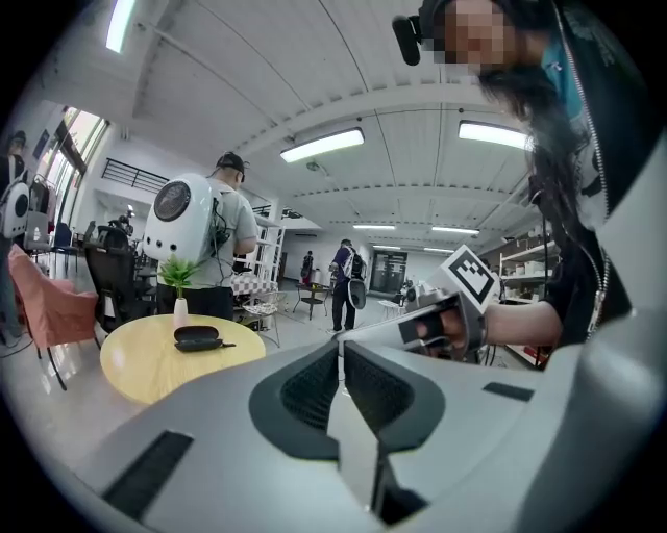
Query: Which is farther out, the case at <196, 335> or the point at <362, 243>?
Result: The point at <362, 243>.
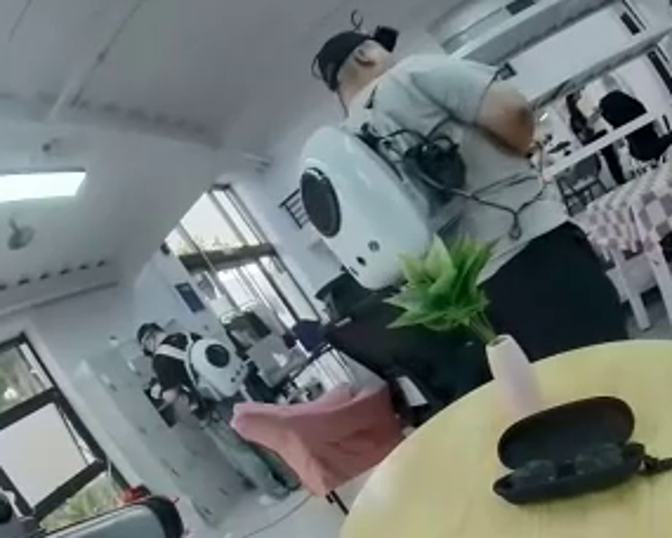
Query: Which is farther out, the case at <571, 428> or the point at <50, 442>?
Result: The point at <50, 442>.
